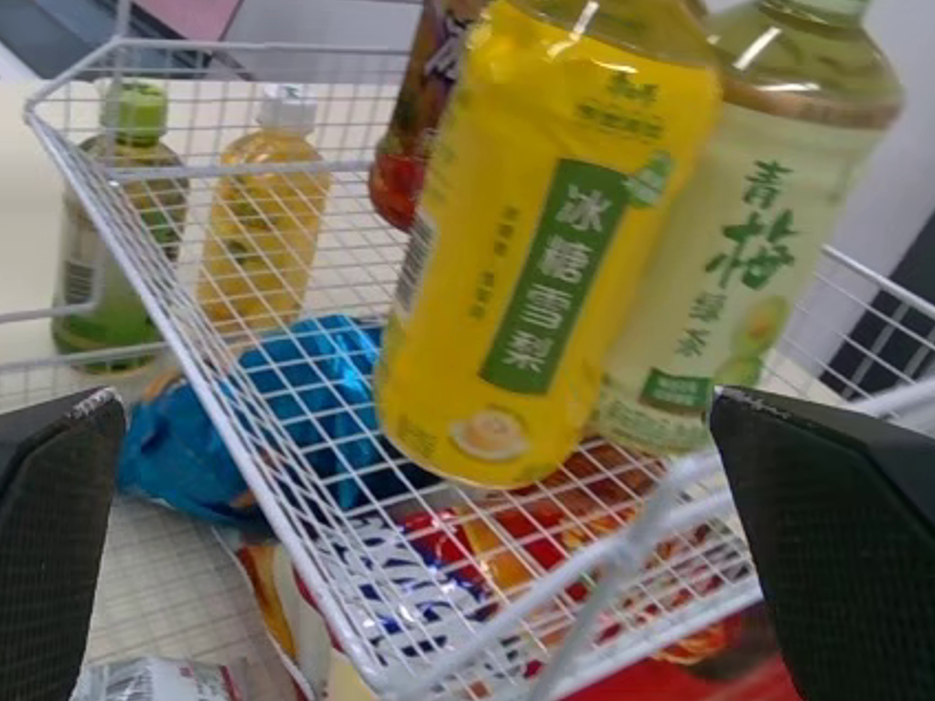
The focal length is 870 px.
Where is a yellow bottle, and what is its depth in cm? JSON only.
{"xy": [585, 104], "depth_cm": 19.1}
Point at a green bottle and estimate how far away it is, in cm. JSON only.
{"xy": [810, 87], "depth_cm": 20.7}
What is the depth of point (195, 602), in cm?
39.5
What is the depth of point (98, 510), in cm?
9.1
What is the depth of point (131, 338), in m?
0.476
